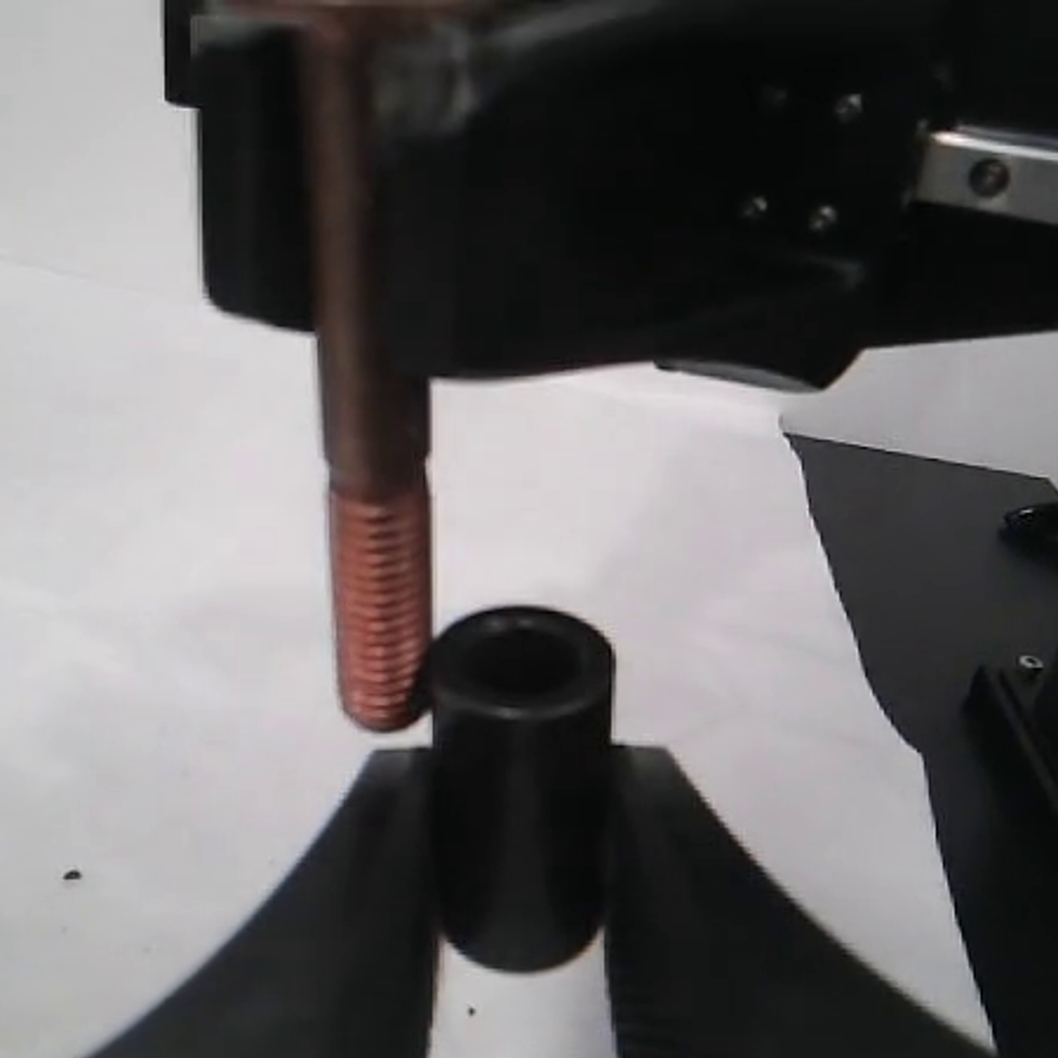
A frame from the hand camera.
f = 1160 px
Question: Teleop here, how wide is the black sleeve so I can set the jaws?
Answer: 1.7 centimetres.

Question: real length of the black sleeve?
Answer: 3.5 centimetres.

